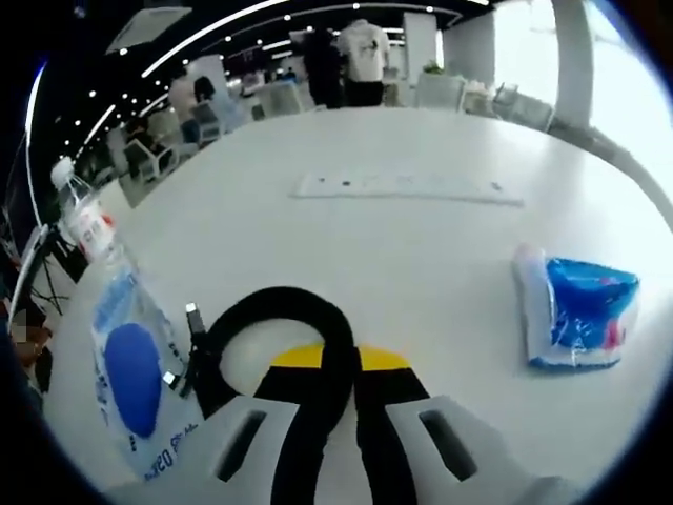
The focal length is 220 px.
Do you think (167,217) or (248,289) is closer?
(248,289)

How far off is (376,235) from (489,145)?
380mm

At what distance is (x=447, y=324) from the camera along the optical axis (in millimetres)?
124

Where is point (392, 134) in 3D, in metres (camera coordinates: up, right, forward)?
(0.232, 0.105, 0.403)

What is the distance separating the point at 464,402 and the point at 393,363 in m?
0.06

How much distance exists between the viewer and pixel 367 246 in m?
0.18

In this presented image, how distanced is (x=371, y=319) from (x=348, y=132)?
42.1 cm

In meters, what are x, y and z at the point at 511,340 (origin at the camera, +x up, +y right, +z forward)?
(-0.060, 0.111, 0.105)

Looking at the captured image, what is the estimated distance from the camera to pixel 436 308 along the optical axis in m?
0.13

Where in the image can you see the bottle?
[81,219]

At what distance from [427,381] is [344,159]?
0.30 meters

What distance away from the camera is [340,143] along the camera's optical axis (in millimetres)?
379

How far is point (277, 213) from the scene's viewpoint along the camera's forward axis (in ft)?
0.76

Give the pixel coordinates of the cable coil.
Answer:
(276,326)

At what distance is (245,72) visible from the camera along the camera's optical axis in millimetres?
2123

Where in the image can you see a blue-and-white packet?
[578,310]

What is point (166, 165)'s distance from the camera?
5.639 ft

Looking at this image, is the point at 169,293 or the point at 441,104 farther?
the point at 441,104

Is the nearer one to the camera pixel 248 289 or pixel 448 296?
pixel 448 296

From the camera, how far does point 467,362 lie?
103 mm

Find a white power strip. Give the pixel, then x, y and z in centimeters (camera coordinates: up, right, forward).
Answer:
(405, 187), at (6.9, 7.4, 24.2)
